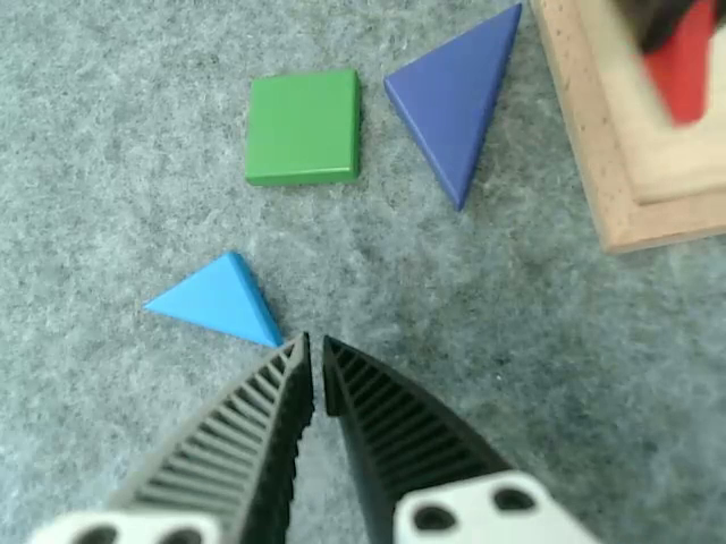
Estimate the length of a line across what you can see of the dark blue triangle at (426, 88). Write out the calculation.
True span ≈ 3.5 cm
Edge pixels: (385, 77), (493, 108)
Apparent span = √((493 − 385)² + (108 − 77)²) = 112 px
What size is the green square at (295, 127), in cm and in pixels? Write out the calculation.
True span ≈ 3.5 cm
Edge pixels: (248, 127), (357, 127)
Apparent span = 357 − 248 = 109 px
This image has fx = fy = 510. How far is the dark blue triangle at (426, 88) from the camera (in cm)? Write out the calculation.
Depth = focal length × true span ÷ apparent span = 510 × 3.5 ÷ 112 = 15.9 cm
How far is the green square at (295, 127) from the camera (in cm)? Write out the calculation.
Depth = focal length × true span ÷ apparent span = 510 × 3.5 ÷ 109 = 16.4 cm
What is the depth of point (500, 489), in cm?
7.1
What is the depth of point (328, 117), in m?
0.163
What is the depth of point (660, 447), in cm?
13.9
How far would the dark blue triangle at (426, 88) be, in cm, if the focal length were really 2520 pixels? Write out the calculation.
Depth = focal length × true span ÷ apparent span = 2520 × 3.5 ÷ 112 = 78.8 cm
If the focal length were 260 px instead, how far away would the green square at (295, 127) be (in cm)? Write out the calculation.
Depth = focal length × true span ÷ apparent span = 260 × 3.5 ÷ 109 = 8.3 cm
